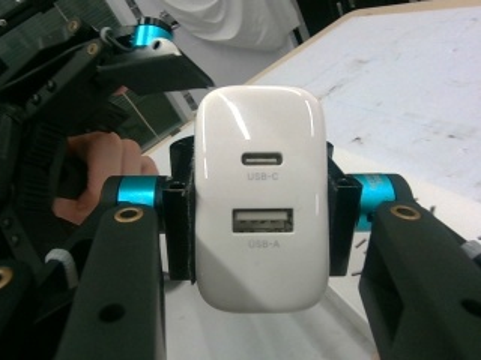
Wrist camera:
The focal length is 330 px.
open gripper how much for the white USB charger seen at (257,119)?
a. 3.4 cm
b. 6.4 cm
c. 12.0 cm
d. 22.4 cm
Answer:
a
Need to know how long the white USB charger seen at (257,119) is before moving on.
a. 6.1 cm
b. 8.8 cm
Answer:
a
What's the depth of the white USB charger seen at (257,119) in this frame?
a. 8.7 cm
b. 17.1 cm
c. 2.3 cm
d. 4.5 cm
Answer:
a
